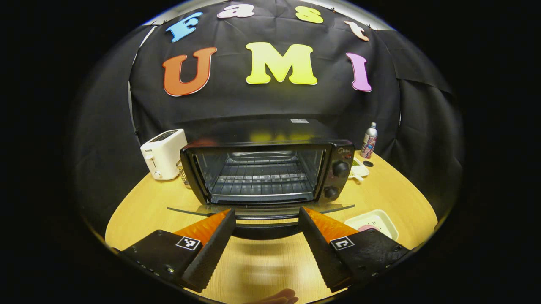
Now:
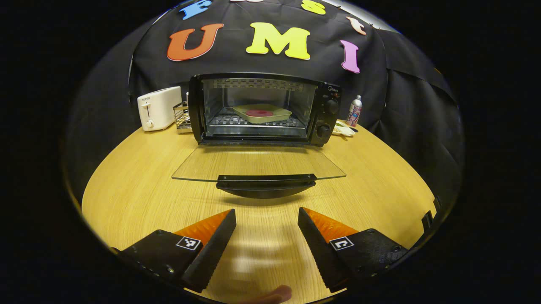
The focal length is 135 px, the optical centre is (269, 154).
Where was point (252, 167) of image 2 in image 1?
hidden
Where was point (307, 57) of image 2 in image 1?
[314, 81]
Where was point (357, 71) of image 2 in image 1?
[369, 89]
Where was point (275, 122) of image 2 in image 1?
[281, 180]
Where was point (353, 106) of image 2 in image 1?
[368, 136]
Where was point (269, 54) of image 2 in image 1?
[272, 83]
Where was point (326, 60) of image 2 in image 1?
[335, 81]
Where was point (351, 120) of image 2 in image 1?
[366, 152]
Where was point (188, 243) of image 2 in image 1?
on the gripper
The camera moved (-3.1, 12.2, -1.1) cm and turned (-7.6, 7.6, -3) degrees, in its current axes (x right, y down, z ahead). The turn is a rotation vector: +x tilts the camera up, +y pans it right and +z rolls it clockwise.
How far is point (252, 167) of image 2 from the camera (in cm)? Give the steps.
In image 1: hidden, so can't triangulate
Depth ≈ 25.1 cm
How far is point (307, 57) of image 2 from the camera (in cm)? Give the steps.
In image 1: (314, 81)
Lens distortion: too large to triangulate
Depth ≈ 48.7 cm
